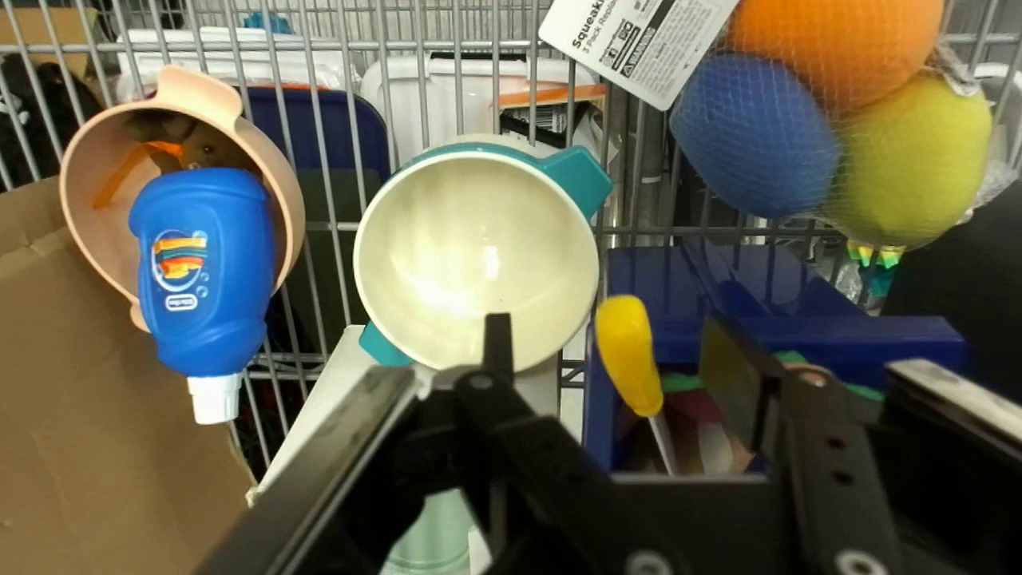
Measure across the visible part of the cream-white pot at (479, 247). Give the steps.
Real span ≈ 12.4 cm
Edge pixels: (353, 248), (599, 264)
Span in pixels = √((599 − 353)² + (264 − 248)²) = 247 px
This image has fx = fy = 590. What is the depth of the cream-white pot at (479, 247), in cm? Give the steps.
Distance from the camera = focal length × real span ÷ span in pixels = 590 × 12.4 ÷ 247 = 29.6 cm
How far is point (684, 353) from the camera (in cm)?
22.1
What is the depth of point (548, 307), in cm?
33.2
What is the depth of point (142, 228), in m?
0.287
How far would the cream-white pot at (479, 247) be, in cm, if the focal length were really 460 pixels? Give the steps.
Distance from the camera = focal length × real span ÷ span in pixels = 460 × 12.4 ÷ 247 = 23.1 cm
